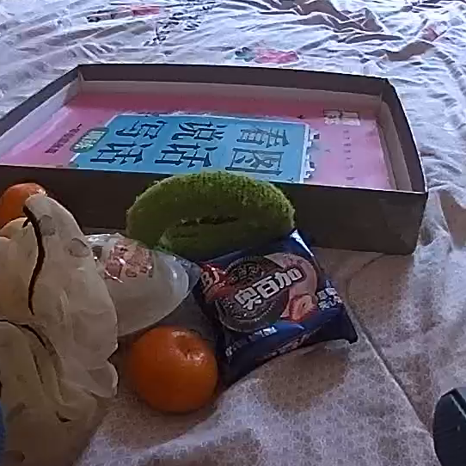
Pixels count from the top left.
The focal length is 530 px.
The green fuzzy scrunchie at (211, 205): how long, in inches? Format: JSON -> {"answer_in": 3.1}
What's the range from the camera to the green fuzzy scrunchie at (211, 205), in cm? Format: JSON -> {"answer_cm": 23.6}
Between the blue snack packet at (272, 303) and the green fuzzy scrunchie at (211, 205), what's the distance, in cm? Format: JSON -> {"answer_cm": 5.2}
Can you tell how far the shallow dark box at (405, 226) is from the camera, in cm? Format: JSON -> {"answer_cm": 28.1}
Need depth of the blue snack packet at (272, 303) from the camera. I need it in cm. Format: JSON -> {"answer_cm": 23.3}
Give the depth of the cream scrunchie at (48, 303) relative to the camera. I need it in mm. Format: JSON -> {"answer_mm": 176}
